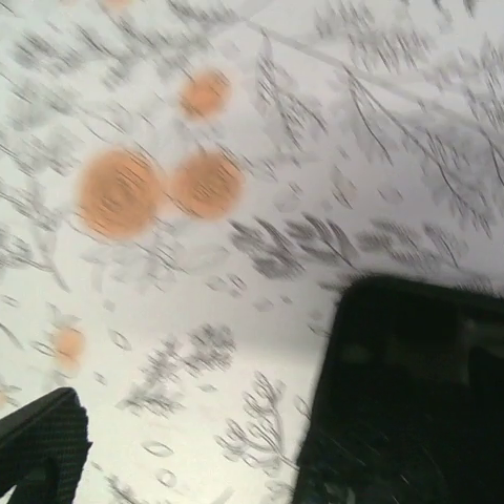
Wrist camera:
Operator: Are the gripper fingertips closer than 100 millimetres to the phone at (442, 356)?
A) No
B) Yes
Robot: B)
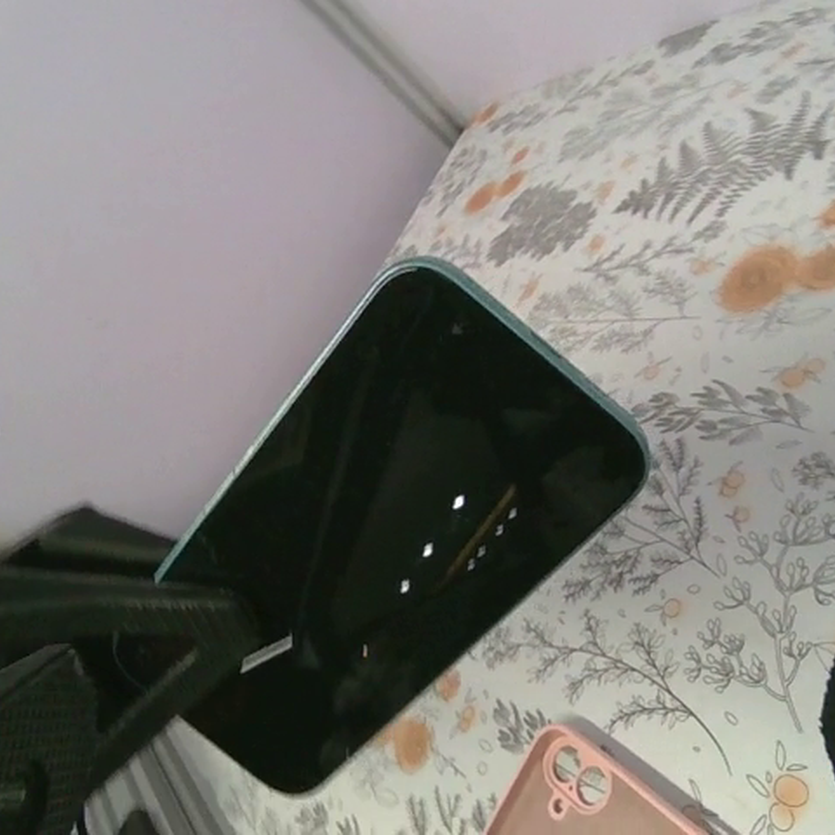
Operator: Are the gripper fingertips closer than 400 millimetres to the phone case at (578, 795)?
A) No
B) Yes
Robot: B)
